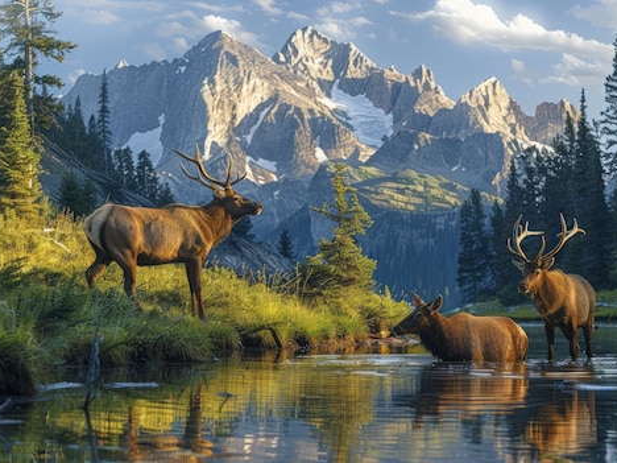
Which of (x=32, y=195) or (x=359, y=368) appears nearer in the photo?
(x=359, y=368)

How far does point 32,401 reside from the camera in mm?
9211

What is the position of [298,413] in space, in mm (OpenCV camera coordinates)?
(-94, 1746, 9036)

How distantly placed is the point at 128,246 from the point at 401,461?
45.0 ft

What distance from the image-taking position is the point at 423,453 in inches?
260

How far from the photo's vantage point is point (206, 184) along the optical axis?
2145cm

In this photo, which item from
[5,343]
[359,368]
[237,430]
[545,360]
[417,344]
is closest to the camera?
[237,430]

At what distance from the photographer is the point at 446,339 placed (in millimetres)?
18912

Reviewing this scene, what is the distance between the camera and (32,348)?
9527 mm

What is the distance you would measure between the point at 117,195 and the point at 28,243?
45574 millimetres

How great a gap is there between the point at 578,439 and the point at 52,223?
80.3ft

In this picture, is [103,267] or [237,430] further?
[103,267]

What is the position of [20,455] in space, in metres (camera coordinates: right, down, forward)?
(-1.88, 1.46, 6.22)

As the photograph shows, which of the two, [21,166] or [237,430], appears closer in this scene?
[237,430]

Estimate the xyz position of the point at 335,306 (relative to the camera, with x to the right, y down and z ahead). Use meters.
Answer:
(0.89, 2.47, 30.87)

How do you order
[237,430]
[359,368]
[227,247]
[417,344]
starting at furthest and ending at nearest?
[227,247]
[417,344]
[359,368]
[237,430]

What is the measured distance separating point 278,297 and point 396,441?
61.2ft

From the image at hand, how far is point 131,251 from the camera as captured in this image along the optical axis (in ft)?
63.3

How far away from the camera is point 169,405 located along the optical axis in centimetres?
949

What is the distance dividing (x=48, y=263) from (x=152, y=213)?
347 centimetres

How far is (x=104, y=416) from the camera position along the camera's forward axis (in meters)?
8.42

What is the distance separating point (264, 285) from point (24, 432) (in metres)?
18.6

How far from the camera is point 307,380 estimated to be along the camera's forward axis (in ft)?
42.4
